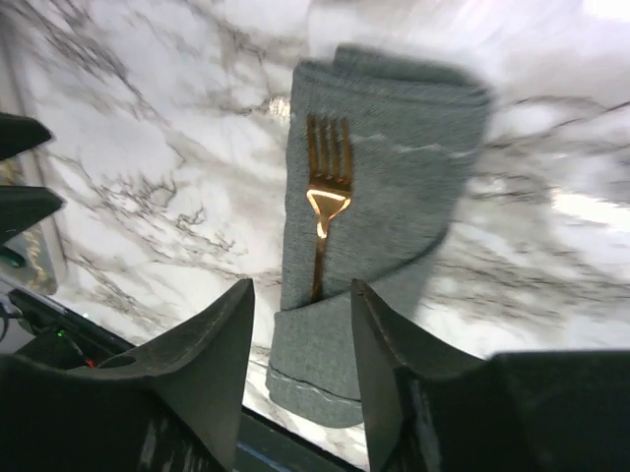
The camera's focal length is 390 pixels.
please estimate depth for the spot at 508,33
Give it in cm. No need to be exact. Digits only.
15
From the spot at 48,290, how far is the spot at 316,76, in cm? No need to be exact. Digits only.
39
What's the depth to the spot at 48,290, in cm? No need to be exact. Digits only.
40
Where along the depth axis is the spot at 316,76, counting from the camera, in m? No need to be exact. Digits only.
0.16
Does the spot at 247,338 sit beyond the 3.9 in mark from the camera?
Yes
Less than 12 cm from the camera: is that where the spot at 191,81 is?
No
